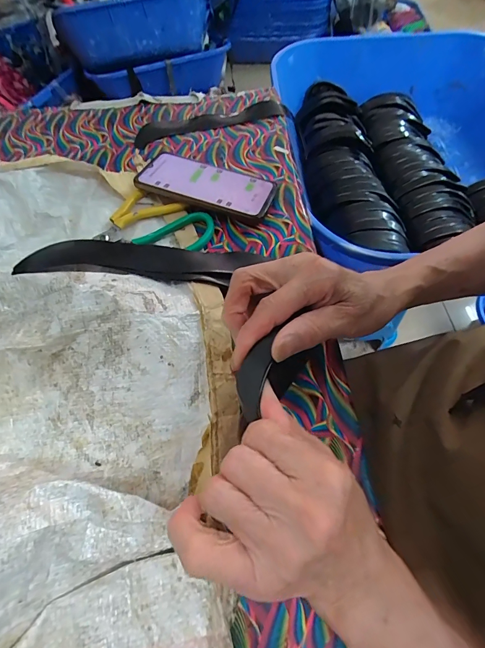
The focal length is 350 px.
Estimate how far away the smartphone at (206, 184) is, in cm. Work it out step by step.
Opposite edges: (143, 167), (270, 204)
Real size across the line of sight ≈ 15.9 cm
Size in pixels = √((270 − 143)² + (204 − 167)²) = 132 px
Depth = focal length × real size / size in pixels = 350 × 15.9 / 132 = 42.2 cm
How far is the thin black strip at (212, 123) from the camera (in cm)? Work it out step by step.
Opposite edges: (134, 138), (282, 104)
Real size across the line of sight ≈ 22.5 cm
Size in pixels = √((282 − 134)² + (138 − 104)²) = 152 px
Depth = focal length × real size / size in pixels = 350 × 22.5 / 152 = 51.8 cm
